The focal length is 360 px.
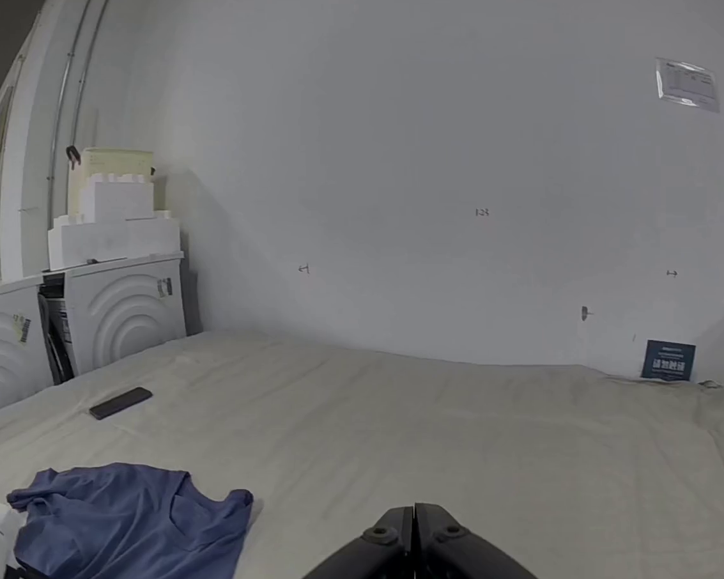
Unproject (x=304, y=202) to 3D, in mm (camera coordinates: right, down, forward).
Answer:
(-220, -328, 1355)

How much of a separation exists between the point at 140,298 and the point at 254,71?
1.050m

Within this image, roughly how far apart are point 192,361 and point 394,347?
683 millimetres

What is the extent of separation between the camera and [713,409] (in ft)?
1.835

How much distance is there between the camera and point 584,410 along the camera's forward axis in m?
0.664

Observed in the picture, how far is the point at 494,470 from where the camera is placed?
499 mm

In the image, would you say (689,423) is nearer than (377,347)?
Yes

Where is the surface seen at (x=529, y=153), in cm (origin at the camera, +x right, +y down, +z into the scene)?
(49.0, -43.5, 99.5)

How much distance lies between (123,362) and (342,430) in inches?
35.39

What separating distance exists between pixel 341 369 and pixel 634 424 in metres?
0.765

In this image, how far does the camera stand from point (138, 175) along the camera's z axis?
4.880 feet

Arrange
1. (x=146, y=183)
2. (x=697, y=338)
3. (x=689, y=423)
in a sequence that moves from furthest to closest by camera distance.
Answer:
(x=146, y=183), (x=697, y=338), (x=689, y=423)

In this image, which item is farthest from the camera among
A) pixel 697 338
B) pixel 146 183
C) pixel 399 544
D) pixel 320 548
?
pixel 146 183

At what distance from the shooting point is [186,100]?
160.6 centimetres

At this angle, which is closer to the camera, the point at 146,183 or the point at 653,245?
the point at 653,245

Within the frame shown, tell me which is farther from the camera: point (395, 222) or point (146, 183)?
point (146, 183)

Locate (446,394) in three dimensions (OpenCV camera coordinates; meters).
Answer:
(0.198, 0.246, 0.810)

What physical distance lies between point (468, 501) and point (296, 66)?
1553 mm

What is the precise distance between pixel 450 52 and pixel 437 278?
0.783m

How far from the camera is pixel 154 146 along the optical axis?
5.732 ft

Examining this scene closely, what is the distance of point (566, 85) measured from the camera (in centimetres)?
91.3

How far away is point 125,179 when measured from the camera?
4.227ft

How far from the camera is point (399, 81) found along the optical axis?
3.756 ft
